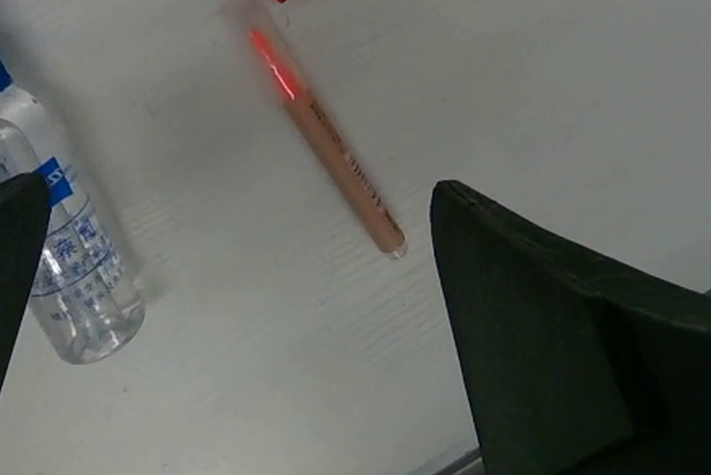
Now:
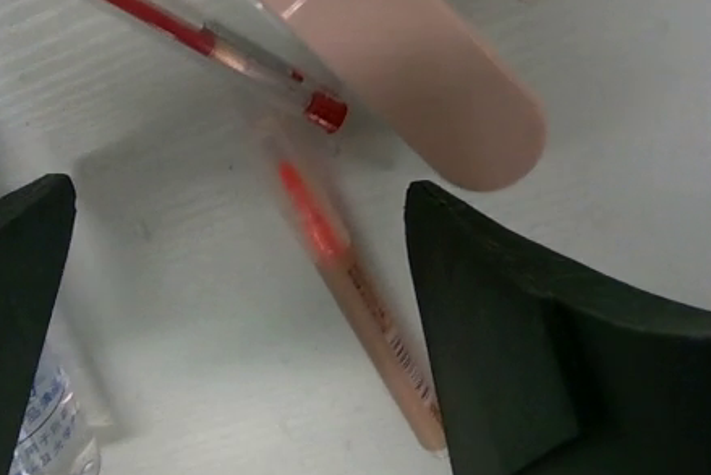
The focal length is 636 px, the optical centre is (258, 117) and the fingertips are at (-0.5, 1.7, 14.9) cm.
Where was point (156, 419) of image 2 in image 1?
[182, 274]
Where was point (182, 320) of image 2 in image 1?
[190, 176]
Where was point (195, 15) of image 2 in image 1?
out of view
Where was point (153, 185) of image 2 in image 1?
[156, 65]
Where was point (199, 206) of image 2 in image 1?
[191, 79]
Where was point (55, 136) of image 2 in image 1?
[80, 36]
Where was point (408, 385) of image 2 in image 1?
[365, 195]
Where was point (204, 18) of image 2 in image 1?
out of view
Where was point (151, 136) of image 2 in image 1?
[150, 28]
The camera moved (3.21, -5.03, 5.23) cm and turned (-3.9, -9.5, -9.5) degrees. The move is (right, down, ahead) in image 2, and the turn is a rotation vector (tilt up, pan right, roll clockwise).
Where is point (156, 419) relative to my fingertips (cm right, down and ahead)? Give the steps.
Match in image 1: (182, 274)
Lens distortion: small
With the camera's turn undone = (182, 274) rotated by (3.9, 9.5, 9.5) degrees = (267, 222)
Shift in y = 222 - 419 = -197 px
Pixels from centre = 222 - 117 = 105 px
Depth = (focal length * move down - pixels from centre * move ahead) / shift = (636 * (-5.03) - 105 * 5.23) / (-197) = (-3199.08 - 549.15) / (-197) = -3748.23 / (-197) = 19.0 cm
Right of the camera = (x - centre x) * depth / focal length = (156 - 258) * 19.0 / 636 = -3.0 cm
Down from the camera = (y - centre y) * depth / focal length = (419 - 117) * 19.0 / 636 = 9.0 cm
From the fingertips = (right, down, depth) - fingertips = (-3.0, 9.0, 19.0) - (-0.5, 1.7, 14.9) = (-2.5, 7.3, 4.1) cm
Would closing now pinch that exact spot? no
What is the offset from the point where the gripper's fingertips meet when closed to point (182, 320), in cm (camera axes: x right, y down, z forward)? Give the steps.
Match in image 1: (190, 176)
Lens distortion: small
With the camera's turn undone = (190, 176) rotated by (3.9, 9.5, 9.5) degrees = (290, 129)
Shift in y = 129 - 320 = -191 px
Pixels from centre = 129 - 117 = 12 px
Depth = (focal length * move down - pixels from centre * move ahead) / shift = (636 * (-5.03) - 12 * 5.23) / (-191) = (-3199.08 - 62.76) / (-191) = -3261.84 / (-191) = 17.1 cm
Right of the camera = (x - centre x) * depth / focal length = (182 - 258) * 17.1 / 636 = -2.0 cm
Down from the camera = (y - centre y) * depth / focal length = (320 - 117) * 17.1 / 636 = 5.5 cm
From the fingertips = (right, down, depth) - fingertips = (-2.0, 5.5, 17.1) - (-0.5, 1.7, 14.9) = (-1.5, 3.8, 2.2) cm
Would closing now pinch that exact spot? no
